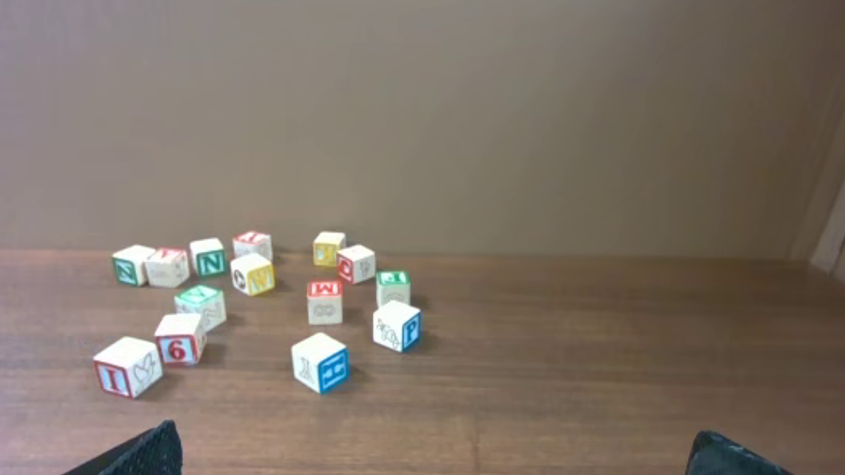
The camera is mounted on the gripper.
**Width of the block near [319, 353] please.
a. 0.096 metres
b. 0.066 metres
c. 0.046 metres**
c

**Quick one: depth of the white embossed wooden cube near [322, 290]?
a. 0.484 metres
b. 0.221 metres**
a

